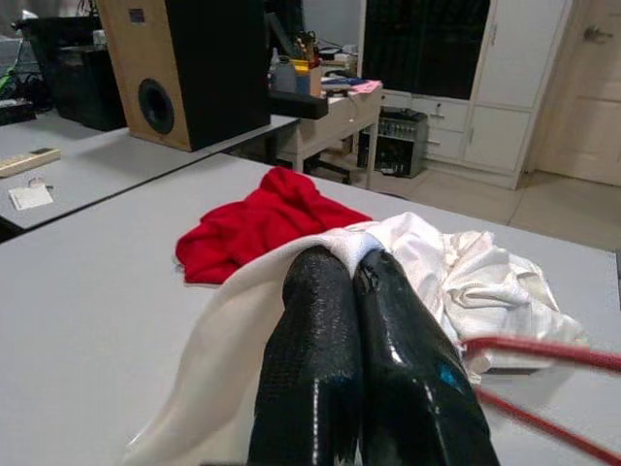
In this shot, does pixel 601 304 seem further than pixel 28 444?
Yes

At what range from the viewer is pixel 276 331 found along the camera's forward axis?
2.66 inches

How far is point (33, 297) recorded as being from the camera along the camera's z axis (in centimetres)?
45.8

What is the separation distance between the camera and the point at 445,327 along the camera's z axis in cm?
32.4

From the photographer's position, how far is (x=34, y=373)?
0.365m

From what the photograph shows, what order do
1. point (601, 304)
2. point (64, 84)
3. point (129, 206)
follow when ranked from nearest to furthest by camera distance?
point (601, 304) → point (129, 206) → point (64, 84)

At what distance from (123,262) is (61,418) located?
22.9 cm

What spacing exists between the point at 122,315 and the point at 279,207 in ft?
0.744

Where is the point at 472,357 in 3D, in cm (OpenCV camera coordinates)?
(13.3, 10.4, 32.6)

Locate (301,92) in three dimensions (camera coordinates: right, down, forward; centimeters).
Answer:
(-3.1, -41.0, 115.5)

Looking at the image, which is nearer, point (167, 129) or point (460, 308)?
point (460, 308)

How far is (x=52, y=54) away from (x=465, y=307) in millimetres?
1134

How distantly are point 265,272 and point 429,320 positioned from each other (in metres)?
0.051

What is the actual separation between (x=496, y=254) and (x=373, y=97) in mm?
1180

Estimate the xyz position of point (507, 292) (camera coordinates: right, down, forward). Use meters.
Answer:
(0.171, 0.052, 0.341)

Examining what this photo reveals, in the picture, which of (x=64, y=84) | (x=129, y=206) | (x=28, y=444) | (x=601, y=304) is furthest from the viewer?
(x=64, y=84)

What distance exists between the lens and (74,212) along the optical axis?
0.647m

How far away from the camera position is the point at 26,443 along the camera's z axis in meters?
0.308

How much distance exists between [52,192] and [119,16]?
0.391 metres

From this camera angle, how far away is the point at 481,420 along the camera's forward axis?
6.0 cm

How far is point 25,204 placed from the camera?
0.658 meters

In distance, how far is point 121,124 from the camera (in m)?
1.007

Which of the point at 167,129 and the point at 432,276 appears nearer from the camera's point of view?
the point at 432,276
